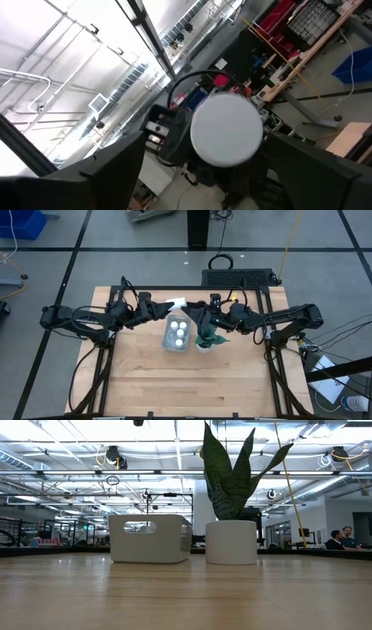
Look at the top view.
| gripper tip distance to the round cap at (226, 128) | 2 cm. |
